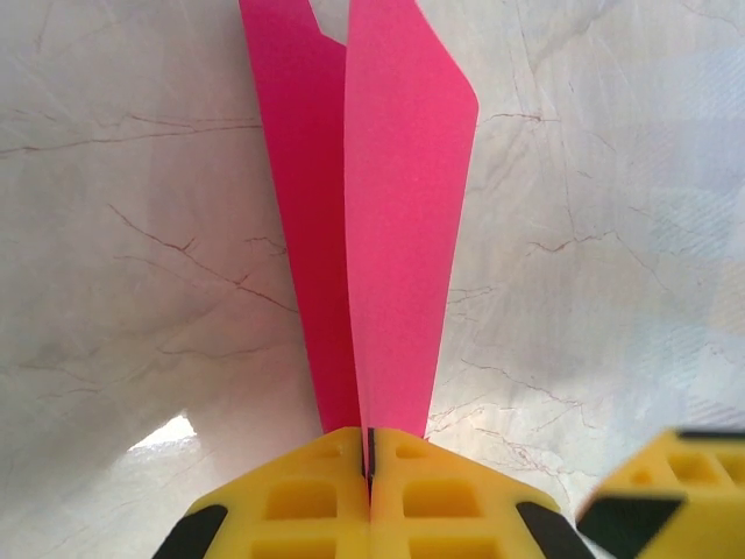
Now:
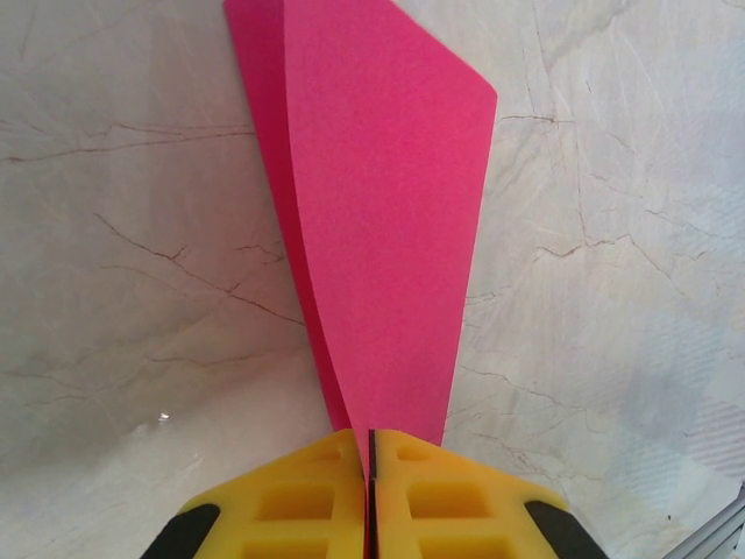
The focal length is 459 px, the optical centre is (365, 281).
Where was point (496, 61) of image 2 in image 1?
[485, 61]
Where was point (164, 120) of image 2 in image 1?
[175, 112]
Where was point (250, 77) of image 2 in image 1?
[256, 72]
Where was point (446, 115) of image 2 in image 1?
[441, 112]
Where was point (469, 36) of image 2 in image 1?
[460, 37]
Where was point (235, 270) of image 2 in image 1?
[244, 262]
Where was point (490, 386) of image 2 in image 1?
[490, 380]
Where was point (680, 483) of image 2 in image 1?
hidden
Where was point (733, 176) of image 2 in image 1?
[707, 175]
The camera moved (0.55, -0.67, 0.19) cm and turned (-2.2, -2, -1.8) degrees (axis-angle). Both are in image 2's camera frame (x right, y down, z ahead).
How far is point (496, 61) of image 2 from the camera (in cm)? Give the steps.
In image 1: (485, 61)
Lens distortion: small
Corrected for the turn = (485, 61) rotated by (2.2, 2, 1.8) degrees = (512, 41)
Parallax in y = 41 − 61 = -20 px
Pixels from centre = 41 − 281 = -240 px
Depth = (focal length × move down − pixels from centre × move ahead) ÷ parallax = (459 × (-0.67) − (-240) × 0.19) ÷ (-20) = (-307.53 − (-45.6)) ÷ (-20) = -261.93 ÷ (-20) = 13.1 cm
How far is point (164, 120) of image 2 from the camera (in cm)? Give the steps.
In image 1: (175, 112)
Lens distortion: small
Corrected for the turn = (175, 112) rotated by (2.2, 2, 1.8) degrees = (196, 88)
Parallax in x = 196 − 164 = 32 px
Pixels from centre = 196 − 365 = -169 px
Depth = (focal length × move right − pixels from centre × move ahead) ÷ parallax = (459 × 0.55 − (-169) × 0.19) ÷ 32 = (252.45 − (-32.11)) ÷ 32 = 284.56 ÷ 32 = 8.9 cm
